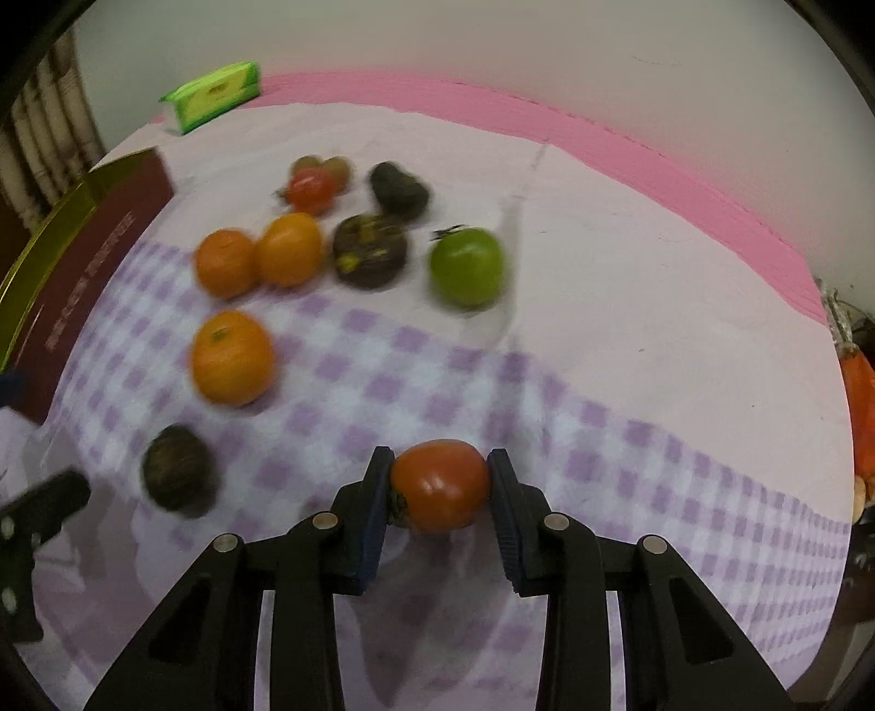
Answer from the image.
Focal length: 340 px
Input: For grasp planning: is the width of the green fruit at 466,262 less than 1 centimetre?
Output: no
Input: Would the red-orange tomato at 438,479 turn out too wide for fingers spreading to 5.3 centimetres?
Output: no
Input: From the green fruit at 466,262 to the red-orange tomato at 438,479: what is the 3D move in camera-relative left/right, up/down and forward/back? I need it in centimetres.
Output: 1.2 centimetres left, 7.9 centimetres down, 4.3 centimetres back
